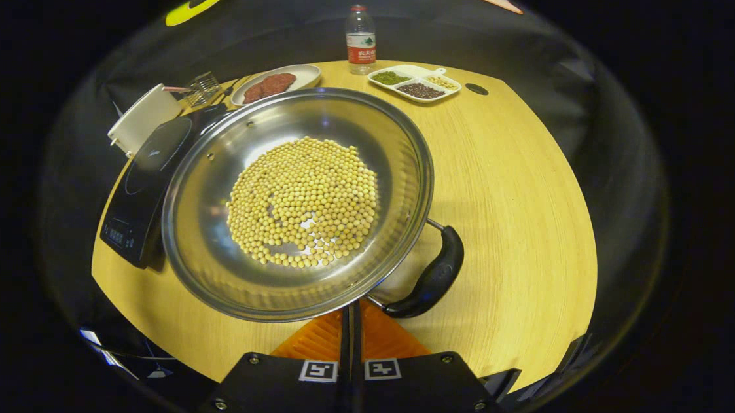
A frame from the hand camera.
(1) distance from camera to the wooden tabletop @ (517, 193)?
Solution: Somewhere near 22.2 centimetres.
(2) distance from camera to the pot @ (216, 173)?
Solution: Somewhere near 20.6 centimetres.
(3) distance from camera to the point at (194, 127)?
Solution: Somewhere near 24.8 centimetres.
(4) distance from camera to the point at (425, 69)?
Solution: Somewhere near 38.5 centimetres.
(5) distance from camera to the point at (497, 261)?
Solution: Somewhere near 18.1 centimetres.
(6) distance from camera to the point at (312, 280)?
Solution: Somewhere near 16.2 centimetres.
